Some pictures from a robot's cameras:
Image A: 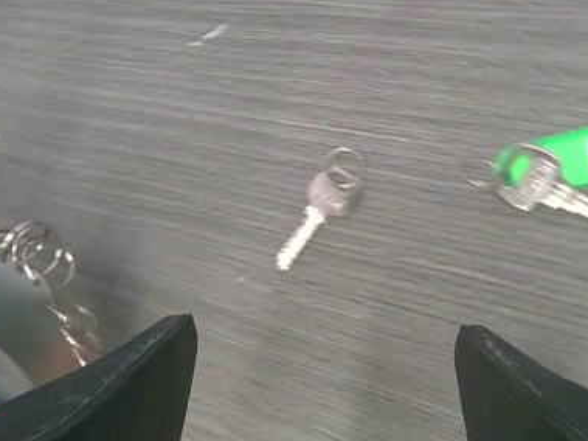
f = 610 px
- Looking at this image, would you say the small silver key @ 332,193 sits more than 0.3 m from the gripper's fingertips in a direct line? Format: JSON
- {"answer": false}
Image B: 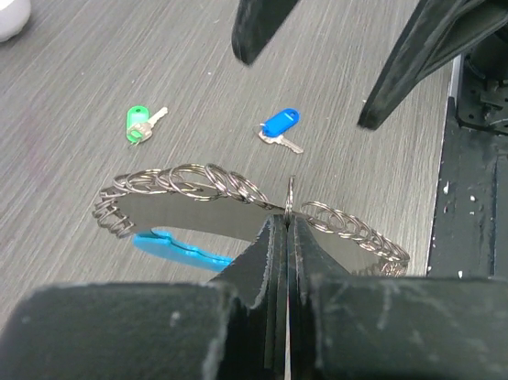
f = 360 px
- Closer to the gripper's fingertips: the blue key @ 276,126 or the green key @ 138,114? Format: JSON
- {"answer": "blue key"}
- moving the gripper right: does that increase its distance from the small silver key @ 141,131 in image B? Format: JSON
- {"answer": true}
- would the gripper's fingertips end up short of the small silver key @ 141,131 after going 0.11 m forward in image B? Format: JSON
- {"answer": true}
